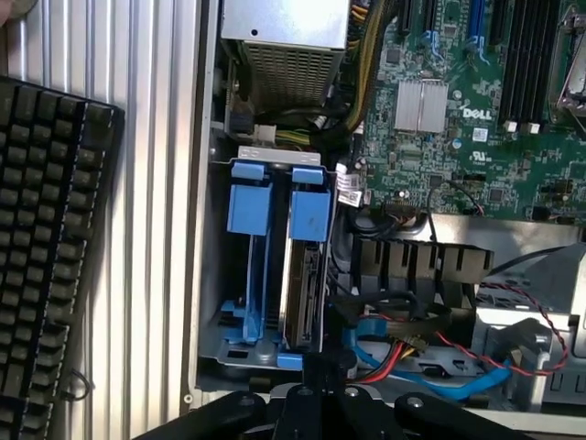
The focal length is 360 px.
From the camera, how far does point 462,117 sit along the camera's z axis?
0.32 m

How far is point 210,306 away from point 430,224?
0.19m

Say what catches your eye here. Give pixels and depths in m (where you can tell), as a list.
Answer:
- blue flat cable [472, 386]
- blue rail [250, 228]: 0.195 m
- disk [306, 275]: 0.204 m
- black keyboard [45, 247]: 0.318 m

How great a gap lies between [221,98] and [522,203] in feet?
0.94

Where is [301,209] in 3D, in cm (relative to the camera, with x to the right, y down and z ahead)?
(0.5, -0.8, 19.4)

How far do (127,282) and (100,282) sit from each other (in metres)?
0.03

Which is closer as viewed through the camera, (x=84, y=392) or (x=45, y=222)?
(x=45, y=222)

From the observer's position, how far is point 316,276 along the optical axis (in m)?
0.21

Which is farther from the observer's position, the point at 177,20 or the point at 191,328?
the point at 177,20

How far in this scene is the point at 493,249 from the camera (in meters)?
0.34

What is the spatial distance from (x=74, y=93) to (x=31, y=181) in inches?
3.64

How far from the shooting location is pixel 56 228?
0.32m

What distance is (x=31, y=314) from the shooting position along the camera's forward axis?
325mm

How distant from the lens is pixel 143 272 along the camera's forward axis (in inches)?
14.12

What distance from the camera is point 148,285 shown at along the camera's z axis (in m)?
0.36

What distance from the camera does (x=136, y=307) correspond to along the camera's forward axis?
0.36 meters

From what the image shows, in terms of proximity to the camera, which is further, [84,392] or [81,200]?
[84,392]

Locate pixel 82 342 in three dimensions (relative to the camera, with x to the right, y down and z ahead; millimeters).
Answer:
(-215, 121, 365)
